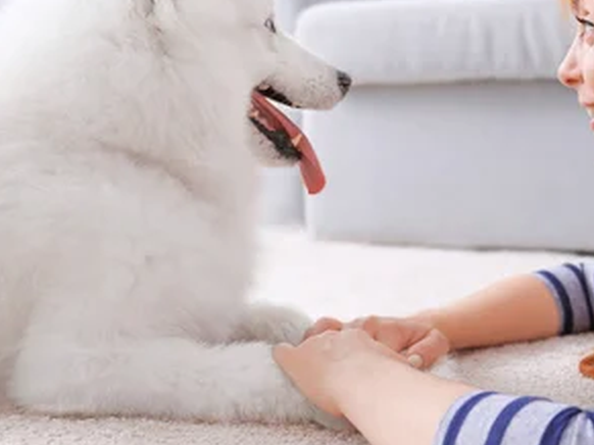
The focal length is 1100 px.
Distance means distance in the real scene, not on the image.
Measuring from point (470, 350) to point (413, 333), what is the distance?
0.18m

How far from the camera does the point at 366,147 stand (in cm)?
273

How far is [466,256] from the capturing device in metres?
2.48

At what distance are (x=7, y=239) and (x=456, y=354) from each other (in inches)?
24.6

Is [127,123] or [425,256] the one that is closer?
[127,123]

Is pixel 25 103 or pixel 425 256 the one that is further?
pixel 425 256

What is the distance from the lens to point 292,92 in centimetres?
156

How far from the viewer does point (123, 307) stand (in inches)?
50.3

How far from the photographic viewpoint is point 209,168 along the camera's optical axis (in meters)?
1.43

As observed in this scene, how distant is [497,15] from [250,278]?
1.20 metres

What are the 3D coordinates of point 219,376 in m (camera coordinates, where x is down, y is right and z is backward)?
(0.17, -0.08, -1.25)

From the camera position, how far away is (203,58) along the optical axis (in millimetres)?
1408

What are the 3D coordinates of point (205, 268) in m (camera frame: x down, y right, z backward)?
(0.06, -0.11, -1.37)

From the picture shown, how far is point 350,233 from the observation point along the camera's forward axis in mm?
2791

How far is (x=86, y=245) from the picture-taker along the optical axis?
50.9 inches

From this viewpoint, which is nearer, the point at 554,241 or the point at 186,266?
the point at 186,266

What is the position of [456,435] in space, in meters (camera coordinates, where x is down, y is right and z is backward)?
(0.18, 0.13, -0.92)

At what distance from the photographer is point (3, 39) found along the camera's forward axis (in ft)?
4.73

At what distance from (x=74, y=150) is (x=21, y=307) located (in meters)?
0.20

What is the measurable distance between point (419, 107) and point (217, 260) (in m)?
1.35

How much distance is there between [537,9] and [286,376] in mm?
1408
